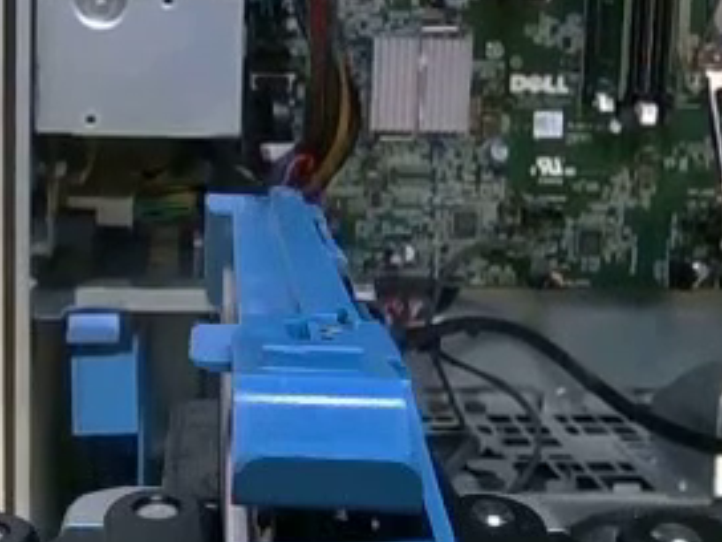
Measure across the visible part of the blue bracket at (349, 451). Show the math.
Real size ≈ 2.1 cm
Edges: (228, 470), (422, 440)
Size in pixels = √((422 − 228)² + (470 − 440)²) = 196 px
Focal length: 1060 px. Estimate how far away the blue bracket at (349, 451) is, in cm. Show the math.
Distance from the camera = focal length × real size / size in pixels = 1060 × 2.1 / 196 = 11.4 cm
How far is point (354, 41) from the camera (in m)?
0.47
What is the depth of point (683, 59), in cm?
47.5
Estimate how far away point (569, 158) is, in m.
0.48
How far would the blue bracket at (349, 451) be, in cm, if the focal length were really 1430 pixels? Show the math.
Distance from the camera = focal length × real size / size in pixels = 1430 × 2.1 / 196 = 15.3 cm
